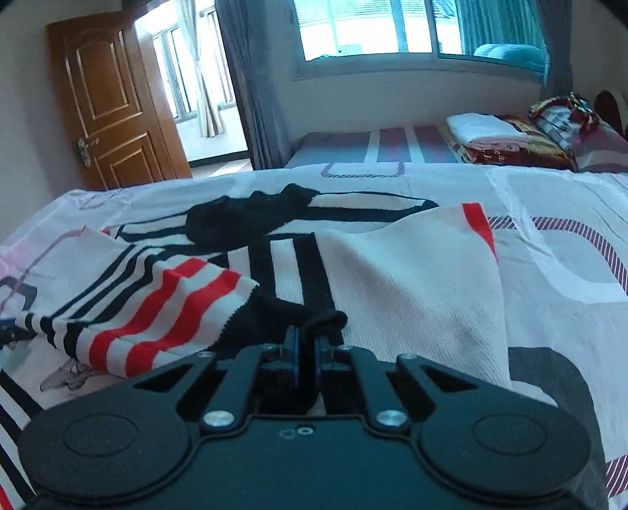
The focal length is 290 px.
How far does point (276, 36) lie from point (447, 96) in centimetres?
108.6

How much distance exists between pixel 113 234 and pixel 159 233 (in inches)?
3.58

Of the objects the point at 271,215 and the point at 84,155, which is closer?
the point at 271,215

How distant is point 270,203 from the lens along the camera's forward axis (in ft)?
1.02

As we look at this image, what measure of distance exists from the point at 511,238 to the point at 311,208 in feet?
0.65

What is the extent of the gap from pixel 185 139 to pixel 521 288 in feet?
12.82

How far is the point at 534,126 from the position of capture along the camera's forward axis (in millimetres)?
1066

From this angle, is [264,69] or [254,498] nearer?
[254,498]

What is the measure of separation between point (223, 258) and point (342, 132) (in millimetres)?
1660

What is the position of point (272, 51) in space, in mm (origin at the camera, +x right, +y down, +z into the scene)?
(-236, -1305, 1387)

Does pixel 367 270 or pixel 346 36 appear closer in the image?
pixel 367 270

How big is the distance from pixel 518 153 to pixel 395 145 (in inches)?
24.64

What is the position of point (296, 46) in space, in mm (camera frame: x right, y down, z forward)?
(-89, -1342, 1379)

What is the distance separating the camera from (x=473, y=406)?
56mm

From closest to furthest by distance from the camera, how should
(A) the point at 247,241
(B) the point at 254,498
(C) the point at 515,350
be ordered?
(B) the point at 254,498 < (C) the point at 515,350 < (A) the point at 247,241

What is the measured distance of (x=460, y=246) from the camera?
19.4 centimetres

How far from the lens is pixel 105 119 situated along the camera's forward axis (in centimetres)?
137.4

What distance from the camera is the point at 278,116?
1.60 metres

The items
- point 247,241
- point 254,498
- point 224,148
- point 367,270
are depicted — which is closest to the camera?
point 254,498

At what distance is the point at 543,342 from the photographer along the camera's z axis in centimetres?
13.2

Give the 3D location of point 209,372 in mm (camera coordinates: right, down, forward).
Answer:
(-31, 31, 80)

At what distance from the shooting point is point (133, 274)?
23.8cm

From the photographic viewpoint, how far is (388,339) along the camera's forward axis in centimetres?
16.1
